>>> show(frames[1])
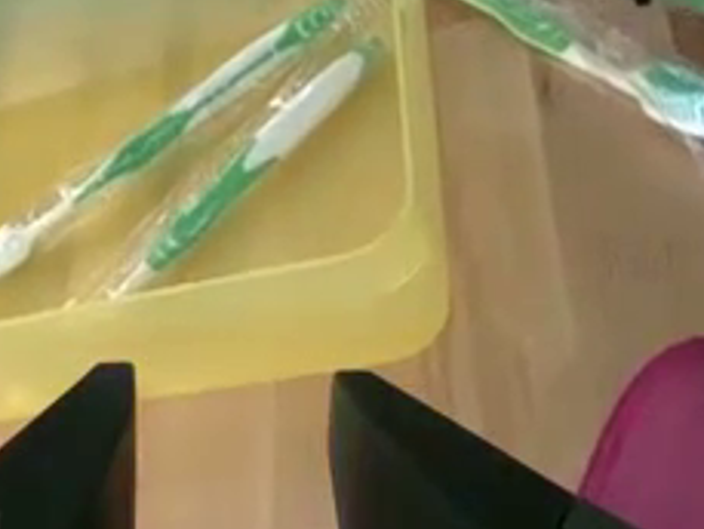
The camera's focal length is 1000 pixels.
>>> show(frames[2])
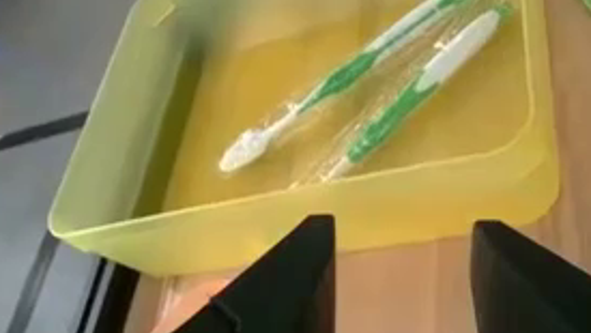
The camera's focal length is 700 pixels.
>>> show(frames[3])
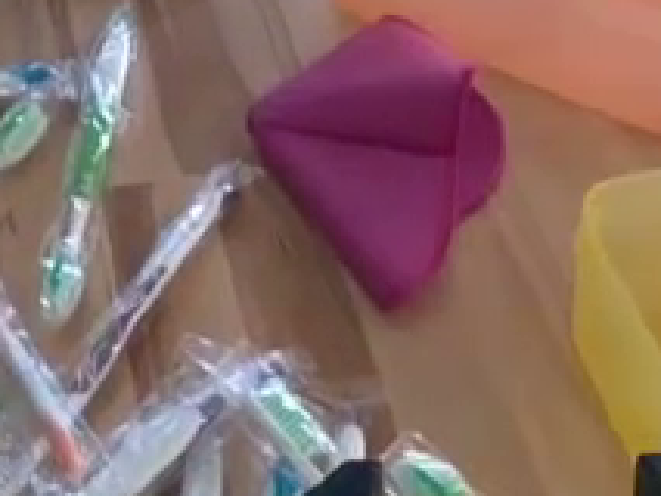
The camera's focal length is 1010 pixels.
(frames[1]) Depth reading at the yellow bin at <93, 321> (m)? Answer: 0.282
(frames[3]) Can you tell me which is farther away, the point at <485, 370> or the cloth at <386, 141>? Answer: cloth at <386, 141>
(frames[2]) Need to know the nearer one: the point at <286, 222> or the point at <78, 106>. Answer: point at <286, 222>
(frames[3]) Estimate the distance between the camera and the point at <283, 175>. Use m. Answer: 0.432
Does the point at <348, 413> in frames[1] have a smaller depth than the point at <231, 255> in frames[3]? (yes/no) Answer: Yes
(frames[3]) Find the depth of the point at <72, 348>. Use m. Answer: 0.376
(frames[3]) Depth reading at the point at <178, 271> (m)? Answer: 0.404
